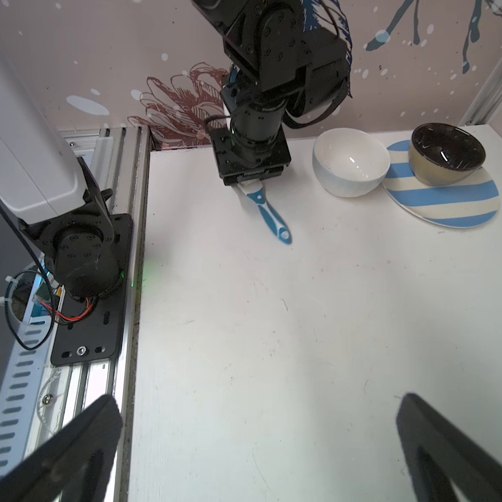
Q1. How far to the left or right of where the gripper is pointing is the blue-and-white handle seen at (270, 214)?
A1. That's 16 mm to the right.

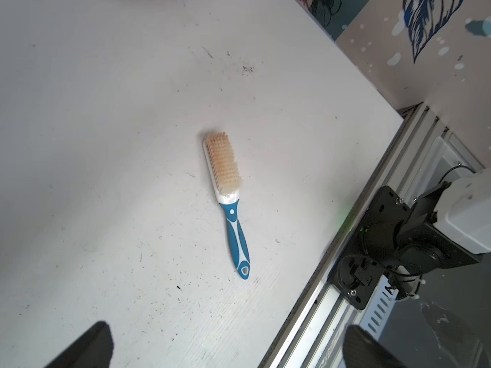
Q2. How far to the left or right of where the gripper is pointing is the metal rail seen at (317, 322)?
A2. That's 131 mm to the right.

